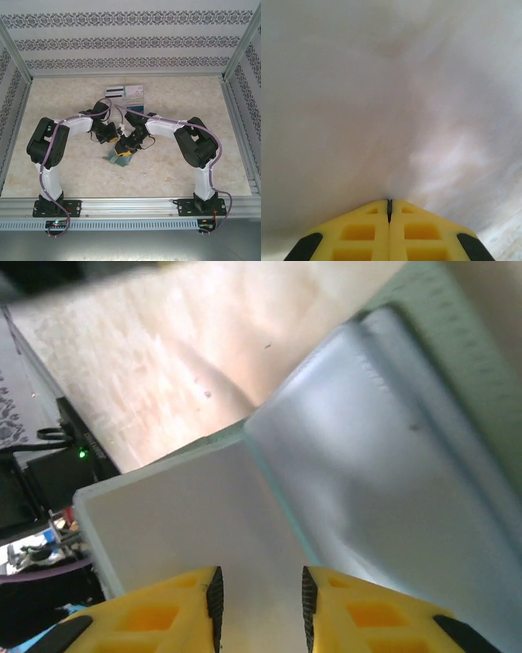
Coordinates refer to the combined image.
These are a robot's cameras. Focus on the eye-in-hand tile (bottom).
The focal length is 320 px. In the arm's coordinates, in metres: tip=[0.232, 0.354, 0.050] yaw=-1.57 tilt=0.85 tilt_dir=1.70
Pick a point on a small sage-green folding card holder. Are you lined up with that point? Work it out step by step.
Small sage-green folding card holder: at (384, 449)
Spot straight below the gripper: (342, 521)
Error right in the picture ~ 0.009 m
Error up in the picture ~ 0.033 m
Picture right, in the arm's axes = (cos(yaw), sin(yaw)) = (cos(-1.57), sin(-1.57)) = (0.001, -1.000)
Picture up, in the arm's axes = (-sin(yaw), cos(yaw)) = (1.000, 0.001)
Move = error right * picture right + error up * picture up = 0.009 * (0.001, -1.000) + 0.033 * (1.000, 0.001) = (0.033, -0.009) m
New position = tip + move = (0.232, 0.354) + (0.033, -0.009) = (0.265, 0.345) m
Distance to move = sqrt(0.033**2 + (-0.009)**2) = 0.034 m
Lined up (within 0.02 m)? 0.034 >= 0.02, so no
